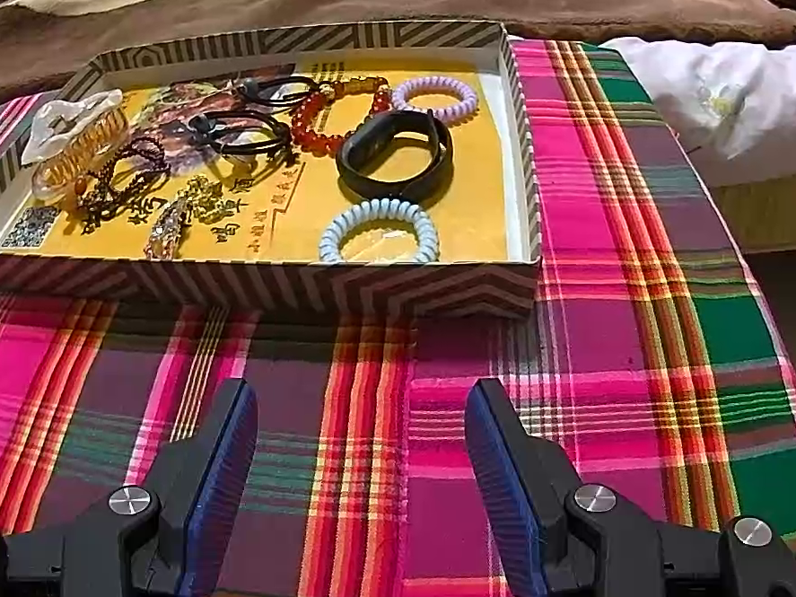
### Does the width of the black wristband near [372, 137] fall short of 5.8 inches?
Yes.

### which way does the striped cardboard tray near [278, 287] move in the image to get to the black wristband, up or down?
Up.

